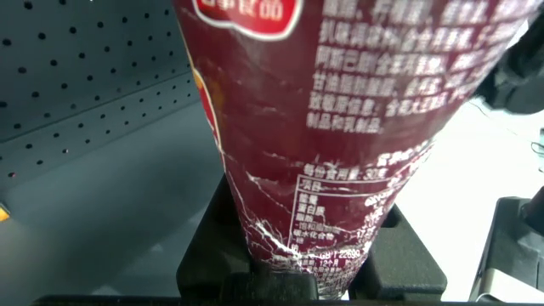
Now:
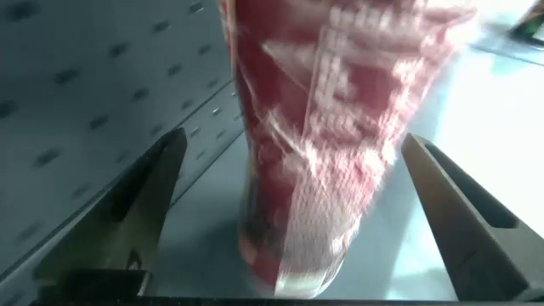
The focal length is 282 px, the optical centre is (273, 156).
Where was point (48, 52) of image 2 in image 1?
[144, 30]
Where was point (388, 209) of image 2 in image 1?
hidden
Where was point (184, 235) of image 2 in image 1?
[168, 128]
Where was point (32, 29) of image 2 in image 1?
[143, 23]
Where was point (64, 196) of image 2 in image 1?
[129, 84]
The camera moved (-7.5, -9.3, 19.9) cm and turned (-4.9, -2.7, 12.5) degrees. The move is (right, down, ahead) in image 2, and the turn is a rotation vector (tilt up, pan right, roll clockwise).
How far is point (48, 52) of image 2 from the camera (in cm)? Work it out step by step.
Match in image 1: (144, 30)
Lens distortion: small
With the camera's turn undone = (144, 30) rotated by (4.9, 2.7, -12.5) degrees = (128, 34)
Parallax in x = 128 - 48 = 80 px
Pixels from centre = 128 - 273 = -145 px
Depth = (focal length · move right - pixels from centre · move ahead) / parallax = (282 · (-7.5) - (-145) · 19.9) / 80 = (-2115 - (-2885.5)) / 80 = 770.5 / 80 = 9.6 cm
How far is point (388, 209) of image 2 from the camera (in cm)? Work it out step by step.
Match in image 1: hidden, so can't triangulate
Estimated depth ≈ 20.7 cm
